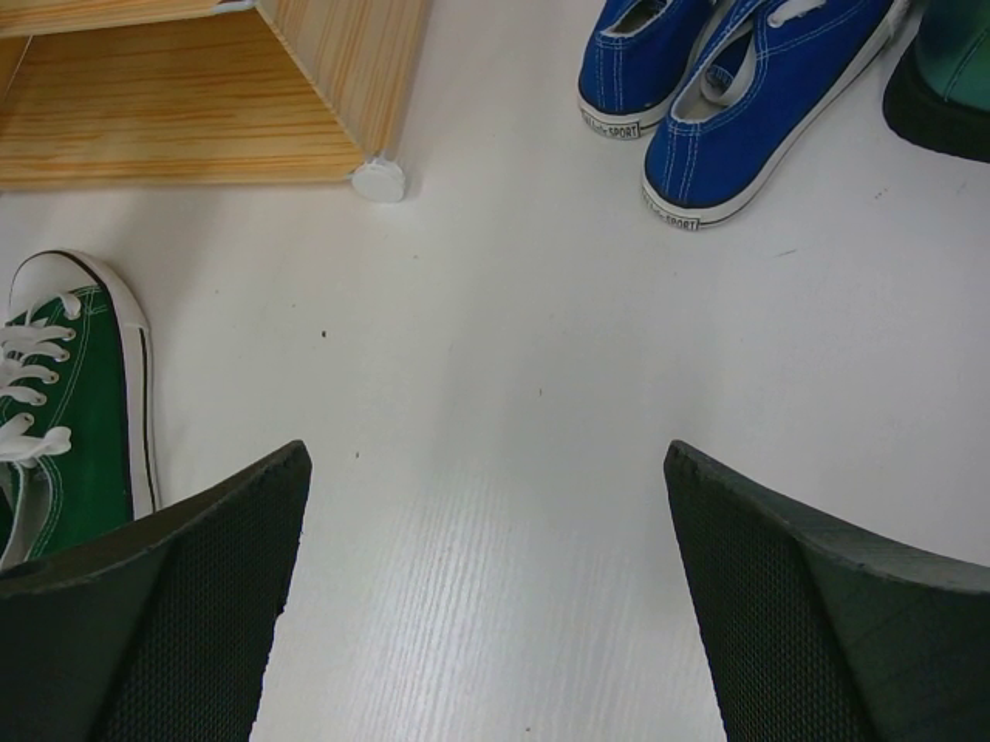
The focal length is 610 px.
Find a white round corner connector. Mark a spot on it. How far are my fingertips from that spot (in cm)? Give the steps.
Where the fingertips would meet: at (484, 457), depth ~ 14.9 cm
White round corner connector: at (379, 178), depth ~ 40.9 cm
Forward = object depth - fingertip depth = 40.9 - 14.9 = 26.0 cm
Right of the fingertips ~ -7.4 cm
Down from the fingertips ~ -15.2 cm
Straight-line distance = sqrt(forward**2 + right**2 + down**2) = sqrt(26.0**2 + (-7.4)**2 + (-15.2)**2) = 31.0 cm
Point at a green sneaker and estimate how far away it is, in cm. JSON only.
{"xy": [78, 459], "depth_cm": 36.3}
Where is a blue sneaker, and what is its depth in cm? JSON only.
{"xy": [778, 57], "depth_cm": 32.8}
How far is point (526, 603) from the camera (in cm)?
32.4
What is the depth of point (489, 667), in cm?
31.9
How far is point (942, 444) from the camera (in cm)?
30.0
